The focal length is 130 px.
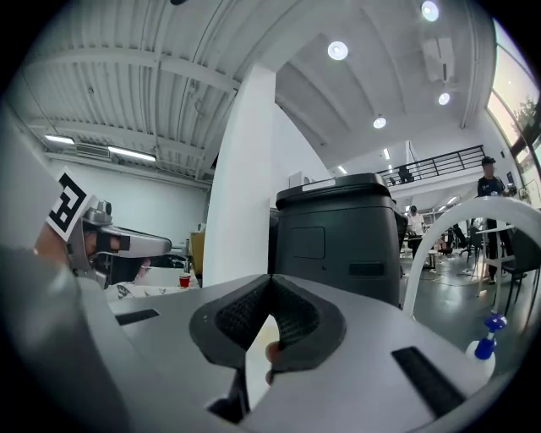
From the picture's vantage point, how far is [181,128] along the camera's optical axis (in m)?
1.89

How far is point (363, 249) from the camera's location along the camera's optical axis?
0.38 m

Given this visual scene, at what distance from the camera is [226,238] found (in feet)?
1.51

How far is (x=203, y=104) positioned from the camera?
1.48 meters

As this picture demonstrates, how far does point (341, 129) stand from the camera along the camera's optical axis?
16.266 feet

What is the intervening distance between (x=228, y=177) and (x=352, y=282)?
1.999 feet

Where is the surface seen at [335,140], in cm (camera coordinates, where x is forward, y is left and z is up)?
(555.9, -321.9, 364.7)

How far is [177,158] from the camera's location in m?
2.78

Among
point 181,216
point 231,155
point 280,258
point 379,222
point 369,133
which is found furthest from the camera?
point 369,133

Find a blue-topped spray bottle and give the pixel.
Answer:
(483, 348)

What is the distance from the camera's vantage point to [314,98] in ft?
12.71

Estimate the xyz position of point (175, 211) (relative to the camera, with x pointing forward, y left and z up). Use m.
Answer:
(3.203, 2.771, 0.063)

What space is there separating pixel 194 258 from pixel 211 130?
2176 millimetres

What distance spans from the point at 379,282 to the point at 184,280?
3.129 ft

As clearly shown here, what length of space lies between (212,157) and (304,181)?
1.97m

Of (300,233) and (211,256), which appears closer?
(211,256)

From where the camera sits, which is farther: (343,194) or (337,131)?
(337,131)

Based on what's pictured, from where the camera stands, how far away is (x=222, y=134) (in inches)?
72.86
